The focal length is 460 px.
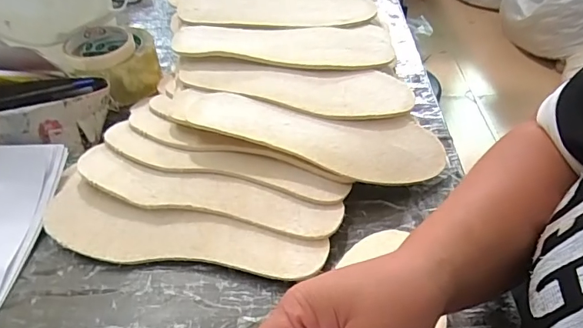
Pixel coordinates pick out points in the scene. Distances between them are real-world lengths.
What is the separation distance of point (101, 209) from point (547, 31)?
6.443 feet

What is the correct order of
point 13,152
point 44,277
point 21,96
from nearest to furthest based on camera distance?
point 44,277 → point 13,152 → point 21,96

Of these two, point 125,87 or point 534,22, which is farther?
point 534,22

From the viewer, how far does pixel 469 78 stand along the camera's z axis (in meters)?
1.984

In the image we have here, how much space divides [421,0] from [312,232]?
2.452 m

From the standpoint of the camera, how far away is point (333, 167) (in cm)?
44.9

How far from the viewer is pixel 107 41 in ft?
2.029

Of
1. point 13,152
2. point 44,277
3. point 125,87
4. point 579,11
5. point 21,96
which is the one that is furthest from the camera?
point 579,11

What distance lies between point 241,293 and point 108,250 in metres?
0.130

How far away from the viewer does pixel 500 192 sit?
0.318m

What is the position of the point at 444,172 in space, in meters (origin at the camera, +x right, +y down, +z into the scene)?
(0.161, 0.008, 0.482)

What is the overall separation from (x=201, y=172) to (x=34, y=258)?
167mm

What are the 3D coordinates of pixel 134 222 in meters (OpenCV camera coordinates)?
(-0.147, 0.054, 0.445)

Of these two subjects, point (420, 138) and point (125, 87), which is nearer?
point (420, 138)

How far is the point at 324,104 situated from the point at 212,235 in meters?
0.179

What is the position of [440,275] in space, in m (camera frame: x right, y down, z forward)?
(0.083, 0.061, 0.258)

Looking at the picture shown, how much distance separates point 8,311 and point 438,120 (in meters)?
0.471

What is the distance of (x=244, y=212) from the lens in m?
0.436

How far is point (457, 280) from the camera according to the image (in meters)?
0.265

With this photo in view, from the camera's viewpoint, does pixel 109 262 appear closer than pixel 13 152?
Yes

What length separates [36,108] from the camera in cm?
49.8

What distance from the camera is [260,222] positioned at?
16.95 inches

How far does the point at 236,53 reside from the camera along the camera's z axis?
0.548 meters
